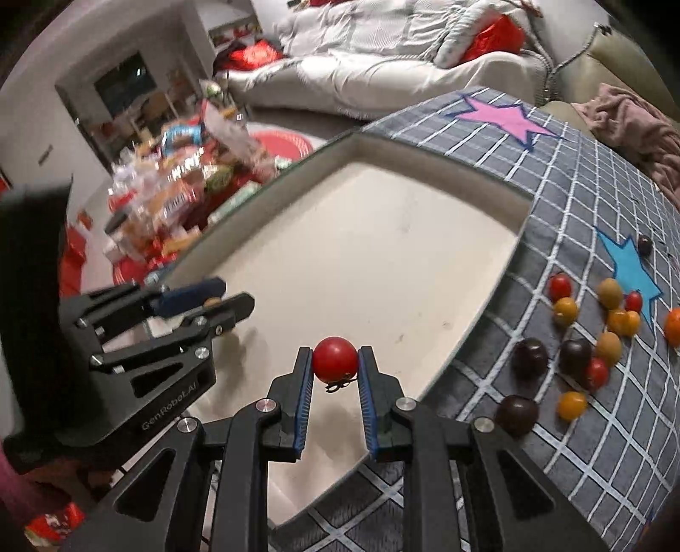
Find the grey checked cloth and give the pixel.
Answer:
[552, 445]

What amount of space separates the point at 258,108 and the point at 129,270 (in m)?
2.369

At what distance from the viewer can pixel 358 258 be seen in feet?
0.652

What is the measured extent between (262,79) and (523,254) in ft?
7.144

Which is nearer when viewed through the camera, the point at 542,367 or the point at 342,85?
the point at 542,367

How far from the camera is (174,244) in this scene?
18.71 inches

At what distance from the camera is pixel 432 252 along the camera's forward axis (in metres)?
0.189

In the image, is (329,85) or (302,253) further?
(329,85)

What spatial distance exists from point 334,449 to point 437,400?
6.7cm

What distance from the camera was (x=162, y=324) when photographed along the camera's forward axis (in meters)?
0.185

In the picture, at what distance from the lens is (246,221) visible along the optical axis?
0.738 feet

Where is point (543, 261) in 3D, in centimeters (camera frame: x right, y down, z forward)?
(17.5, -2.4, 16.5)

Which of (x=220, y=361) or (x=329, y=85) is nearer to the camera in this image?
(x=220, y=361)

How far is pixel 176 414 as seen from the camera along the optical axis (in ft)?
0.270

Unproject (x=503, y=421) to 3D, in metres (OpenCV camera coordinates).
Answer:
(0.094, 0.073, 0.109)

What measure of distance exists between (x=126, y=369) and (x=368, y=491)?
0.466 ft

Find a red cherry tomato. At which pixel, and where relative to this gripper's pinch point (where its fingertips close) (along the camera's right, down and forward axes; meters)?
(335, 359), offset (0.000, -0.006, -0.015)

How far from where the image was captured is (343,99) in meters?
1.122

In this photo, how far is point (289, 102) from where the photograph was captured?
4.925ft
